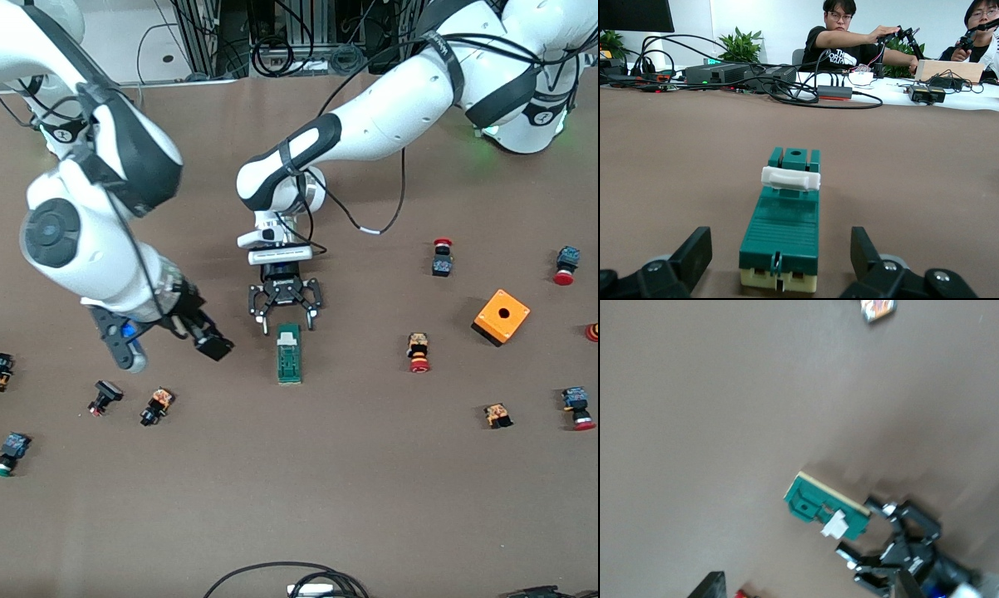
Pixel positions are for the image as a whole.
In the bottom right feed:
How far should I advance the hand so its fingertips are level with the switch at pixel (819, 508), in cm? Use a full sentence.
The forward distance from the fingertips along the gripper's pointing direction to the switch at pixel (819, 508) is 22.1 centimeters.
